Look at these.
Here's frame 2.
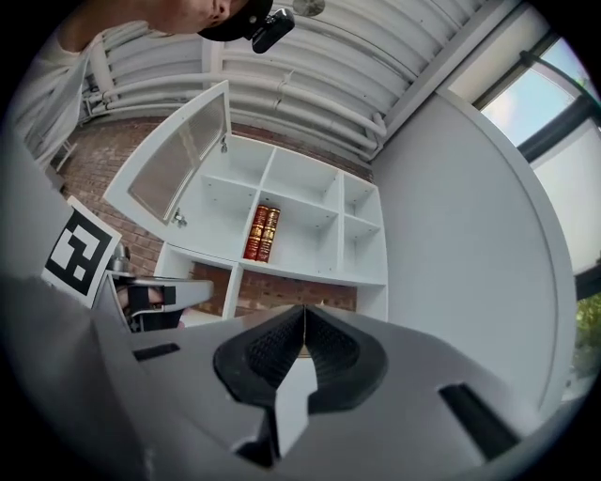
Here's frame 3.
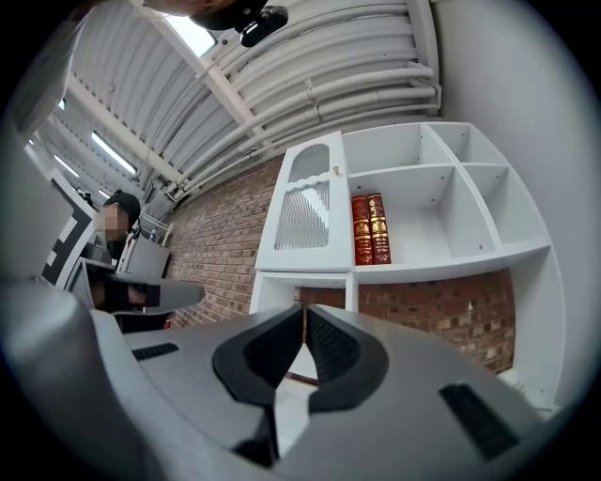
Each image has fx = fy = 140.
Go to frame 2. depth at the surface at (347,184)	87 cm
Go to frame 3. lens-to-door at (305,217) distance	45 cm
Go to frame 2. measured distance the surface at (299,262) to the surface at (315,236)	20 cm
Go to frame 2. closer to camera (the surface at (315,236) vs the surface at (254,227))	the surface at (254,227)
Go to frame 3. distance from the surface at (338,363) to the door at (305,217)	41 cm
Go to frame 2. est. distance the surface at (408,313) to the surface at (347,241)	62 cm
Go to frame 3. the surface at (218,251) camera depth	114 cm
